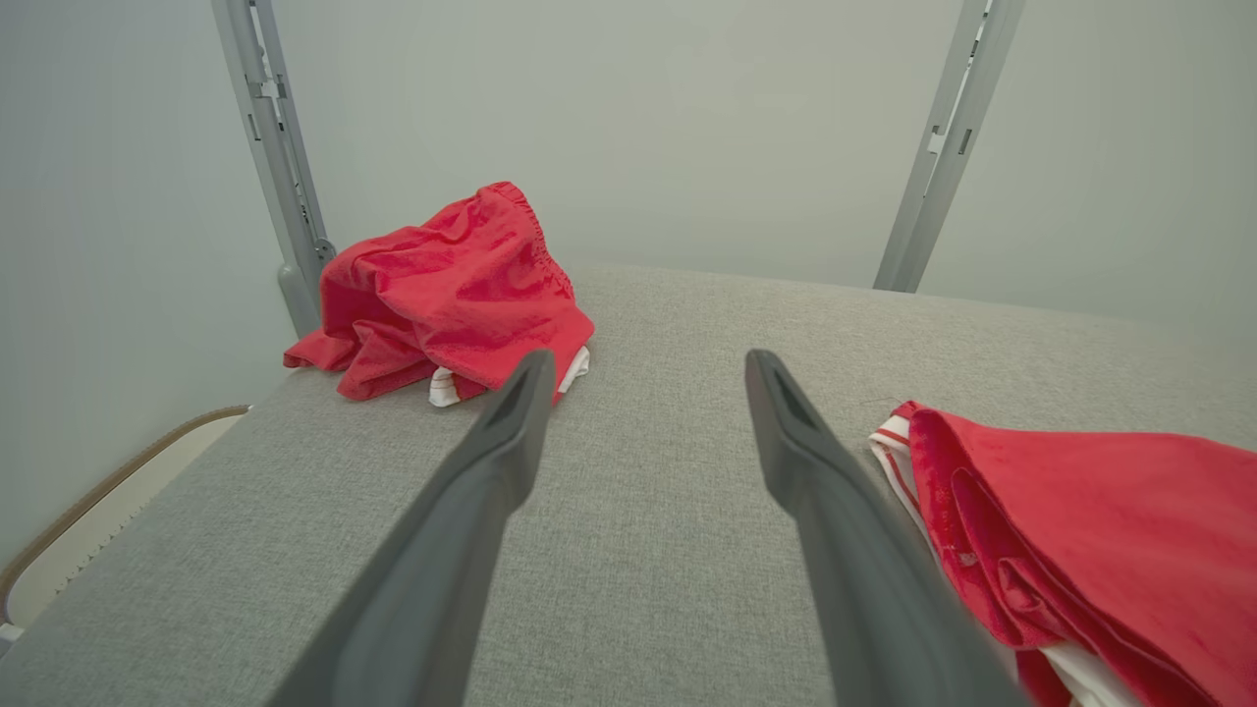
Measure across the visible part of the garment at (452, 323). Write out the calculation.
True size ~ 16.1 cm
Edges: (345, 371), (565, 274)
Apparent size = sqrt((565 - 345)**2 + (371 - 274)**2) = 240 px
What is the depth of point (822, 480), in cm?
7.4
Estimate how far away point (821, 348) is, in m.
0.364
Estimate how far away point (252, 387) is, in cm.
67.7
